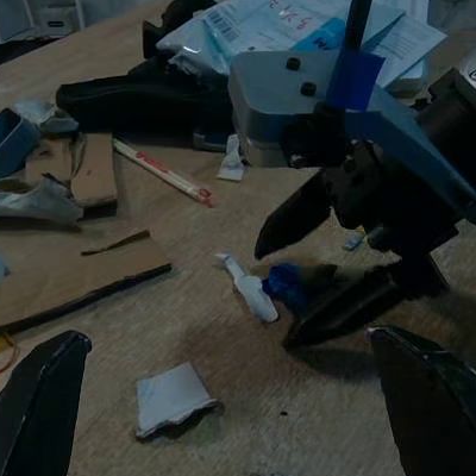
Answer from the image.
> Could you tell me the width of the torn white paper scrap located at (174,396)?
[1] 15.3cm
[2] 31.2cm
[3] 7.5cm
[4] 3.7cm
4
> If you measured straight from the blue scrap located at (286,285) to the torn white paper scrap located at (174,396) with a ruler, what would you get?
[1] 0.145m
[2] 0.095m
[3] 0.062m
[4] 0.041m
2
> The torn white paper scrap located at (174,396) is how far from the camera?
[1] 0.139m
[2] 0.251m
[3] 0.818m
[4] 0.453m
2
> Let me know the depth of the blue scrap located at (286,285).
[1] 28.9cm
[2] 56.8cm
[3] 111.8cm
1
